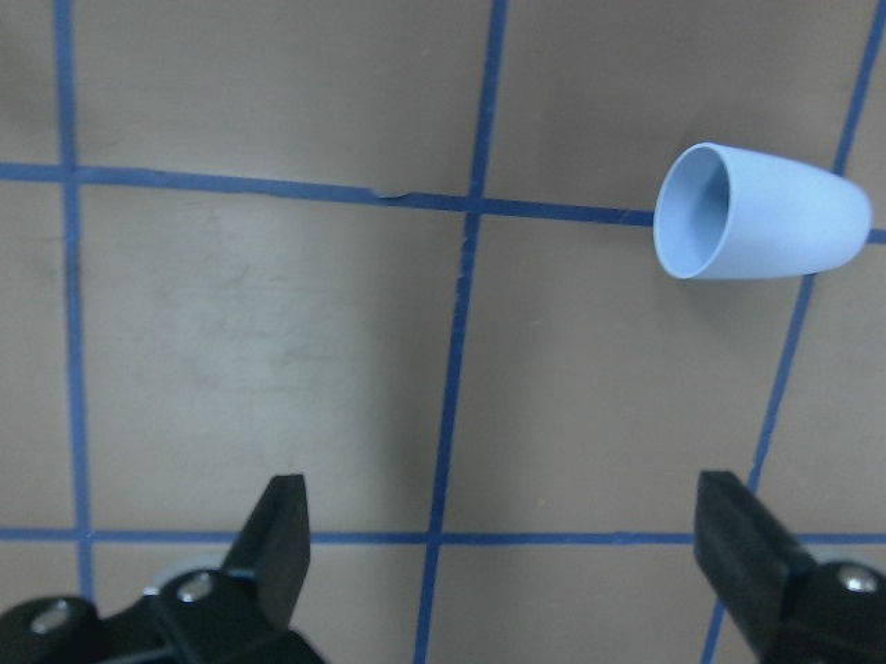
The distance from the camera to the cup @ column 739, row 213 is 0.35 metres.
In the wrist camera image, the vertical offset of the cup @ column 739, row 213 from the gripper's pointing line is 0.06 metres up.
The side offset from the fingertips to the cup @ column 739, row 213 works out to 0.14 metres to the right.
